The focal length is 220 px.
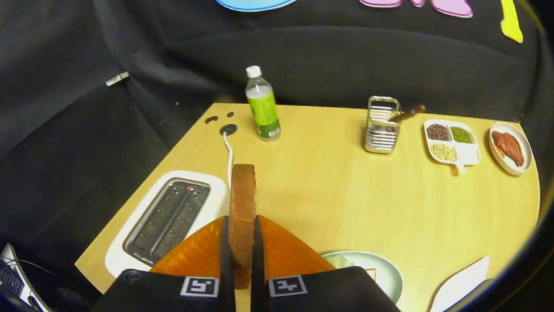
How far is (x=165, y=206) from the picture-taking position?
26.7 centimetres

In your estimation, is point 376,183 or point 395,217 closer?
point 395,217

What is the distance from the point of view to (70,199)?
0.527 meters

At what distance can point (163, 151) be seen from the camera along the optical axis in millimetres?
926

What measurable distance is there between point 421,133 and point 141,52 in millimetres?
991

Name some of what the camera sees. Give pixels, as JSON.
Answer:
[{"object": "white cord", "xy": [230, 156]}]

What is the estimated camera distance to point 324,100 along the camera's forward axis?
0.677 meters

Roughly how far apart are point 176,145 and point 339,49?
0.578m

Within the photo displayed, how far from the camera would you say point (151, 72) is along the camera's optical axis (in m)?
0.706

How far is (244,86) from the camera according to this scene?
2.351 ft

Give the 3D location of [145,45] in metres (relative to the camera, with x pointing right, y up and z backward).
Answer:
(-0.487, 0.472, -0.632)

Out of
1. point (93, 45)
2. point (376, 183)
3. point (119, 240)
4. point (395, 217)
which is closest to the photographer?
point (119, 240)

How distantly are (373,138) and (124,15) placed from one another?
957mm

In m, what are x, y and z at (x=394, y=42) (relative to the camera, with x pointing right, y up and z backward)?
(0.330, 0.327, -0.462)

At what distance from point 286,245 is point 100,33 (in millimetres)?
962

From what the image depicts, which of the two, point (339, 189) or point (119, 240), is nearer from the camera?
point (119, 240)

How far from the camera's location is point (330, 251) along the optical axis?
332mm

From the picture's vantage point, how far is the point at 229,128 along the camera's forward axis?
65.4cm
